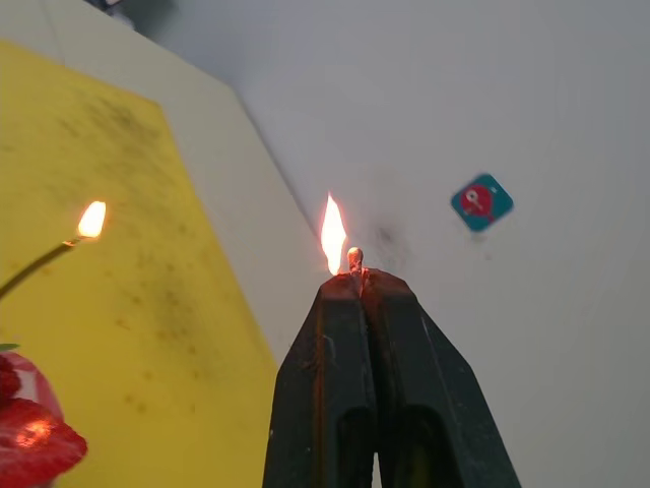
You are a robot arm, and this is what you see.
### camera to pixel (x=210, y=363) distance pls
33 centimeters.

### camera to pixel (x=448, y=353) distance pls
7 centimeters.

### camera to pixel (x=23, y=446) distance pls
13 centimeters.

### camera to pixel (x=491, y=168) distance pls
60 centimeters.

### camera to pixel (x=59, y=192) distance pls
32 centimeters.

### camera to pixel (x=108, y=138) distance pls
41 centimeters.

